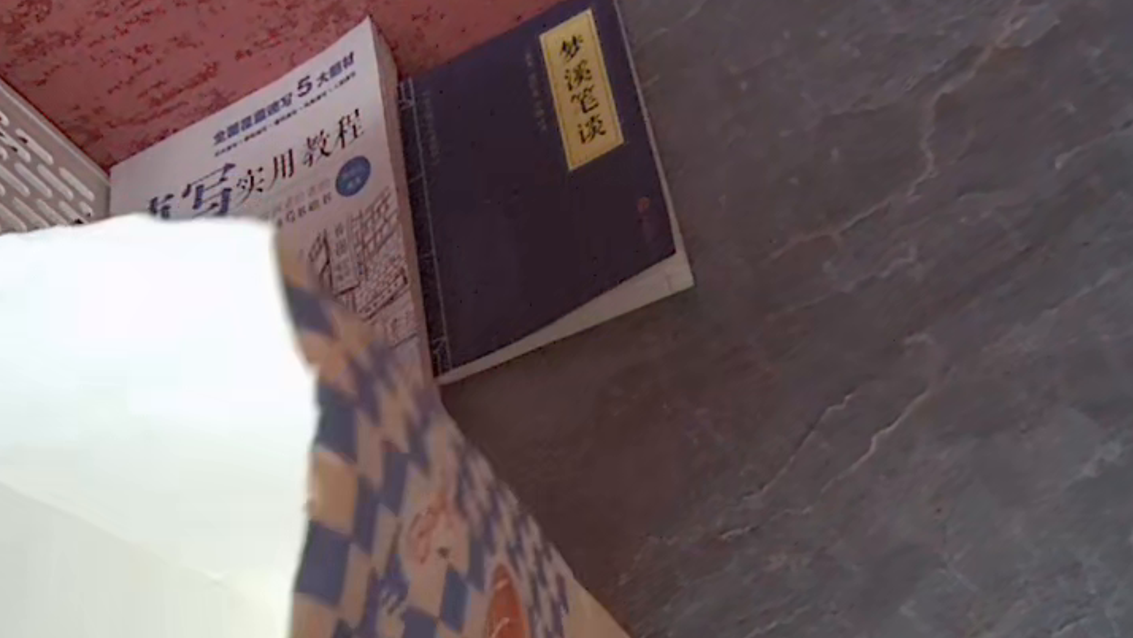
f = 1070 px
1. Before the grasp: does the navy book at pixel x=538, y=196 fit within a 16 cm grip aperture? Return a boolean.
True
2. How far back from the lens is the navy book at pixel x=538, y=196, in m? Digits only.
0.523
